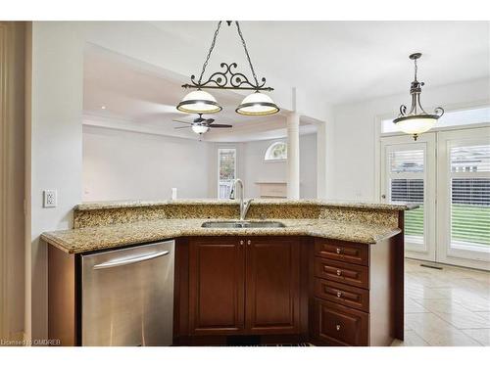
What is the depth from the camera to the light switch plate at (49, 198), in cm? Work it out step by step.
Opposite edges: (50, 189), (50, 208)
True span across the line of sight ≈ 12.8 cm
Span in the image = 208 - 189 = 19 px
Focal length ≈ 290 px
Depth = focal length × true span / span in the image = 290 × 12.8 / 19 = 195.4 cm
